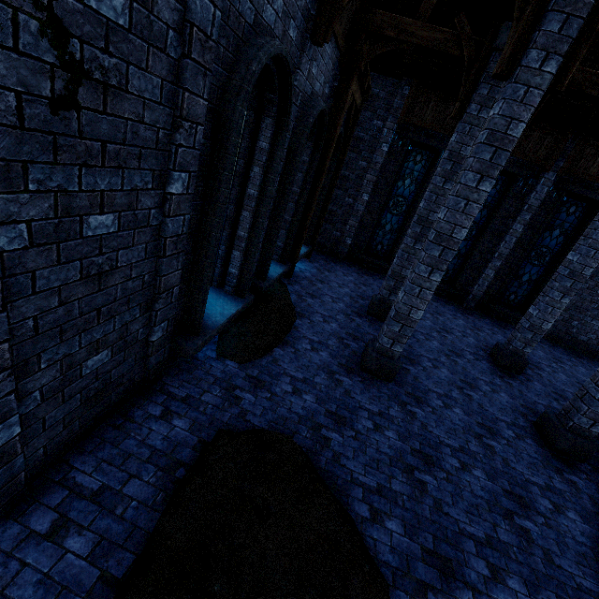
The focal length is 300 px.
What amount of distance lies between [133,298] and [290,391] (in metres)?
3.01

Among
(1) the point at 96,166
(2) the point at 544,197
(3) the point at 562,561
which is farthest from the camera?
(2) the point at 544,197

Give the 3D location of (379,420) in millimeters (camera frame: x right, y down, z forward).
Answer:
(1406, 2129, 5262)

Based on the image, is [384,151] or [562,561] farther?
[384,151]

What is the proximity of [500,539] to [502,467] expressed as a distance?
1.49m

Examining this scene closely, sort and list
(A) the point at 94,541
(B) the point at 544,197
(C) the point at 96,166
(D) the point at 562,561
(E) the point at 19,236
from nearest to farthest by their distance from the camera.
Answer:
(E) the point at 19,236, (C) the point at 96,166, (A) the point at 94,541, (D) the point at 562,561, (B) the point at 544,197

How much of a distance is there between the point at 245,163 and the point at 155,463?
4726mm

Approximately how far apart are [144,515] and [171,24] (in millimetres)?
4481

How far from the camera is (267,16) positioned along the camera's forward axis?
3.67 meters

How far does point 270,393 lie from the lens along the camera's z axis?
503 centimetres

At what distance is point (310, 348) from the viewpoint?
659cm

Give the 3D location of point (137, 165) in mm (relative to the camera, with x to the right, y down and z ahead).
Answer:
(-1447, -1196, 2668)

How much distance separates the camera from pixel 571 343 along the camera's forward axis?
12.6 m

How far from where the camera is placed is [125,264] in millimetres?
3016

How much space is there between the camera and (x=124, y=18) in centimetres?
208

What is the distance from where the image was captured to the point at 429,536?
3713 mm

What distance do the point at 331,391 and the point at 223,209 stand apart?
12.1 feet

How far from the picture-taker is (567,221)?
1152 centimetres

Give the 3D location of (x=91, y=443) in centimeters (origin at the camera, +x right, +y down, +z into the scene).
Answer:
(-241, 166, 346)

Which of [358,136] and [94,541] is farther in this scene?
[358,136]

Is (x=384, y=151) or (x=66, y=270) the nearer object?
(x=66, y=270)

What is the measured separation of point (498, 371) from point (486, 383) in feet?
4.09

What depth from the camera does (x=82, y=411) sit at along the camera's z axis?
326 centimetres
